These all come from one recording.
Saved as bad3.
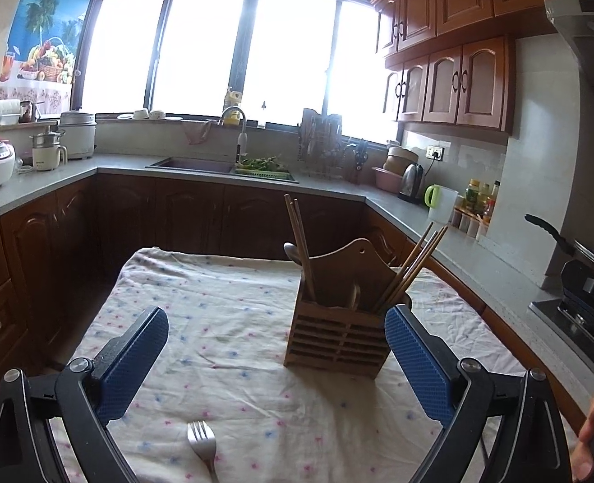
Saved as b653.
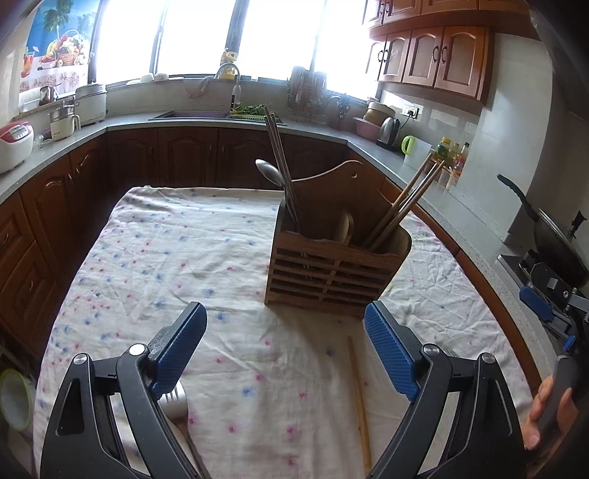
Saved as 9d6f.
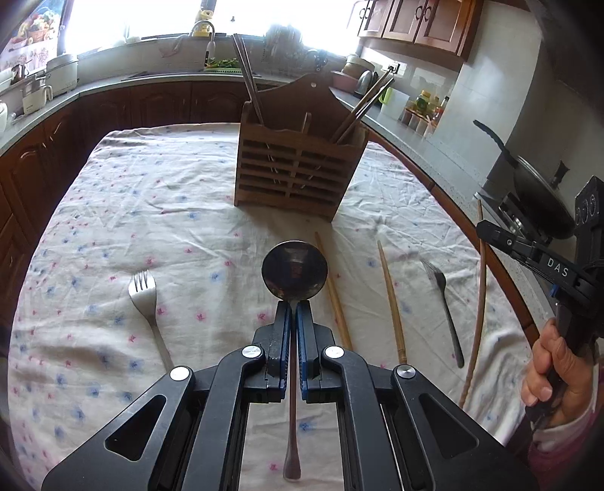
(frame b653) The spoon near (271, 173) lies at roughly 219 mm from the camera.
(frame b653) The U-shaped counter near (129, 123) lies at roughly 929 mm from the camera.
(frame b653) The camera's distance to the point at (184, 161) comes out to 1138 mm.
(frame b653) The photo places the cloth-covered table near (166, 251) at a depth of 329 mm.
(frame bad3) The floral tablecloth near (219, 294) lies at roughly 502 mm from the camera.
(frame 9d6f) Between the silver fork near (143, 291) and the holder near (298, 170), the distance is 218 mm.
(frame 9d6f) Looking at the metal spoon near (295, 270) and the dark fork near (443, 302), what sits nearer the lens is the metal spoon.
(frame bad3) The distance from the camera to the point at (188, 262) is 581 mm.
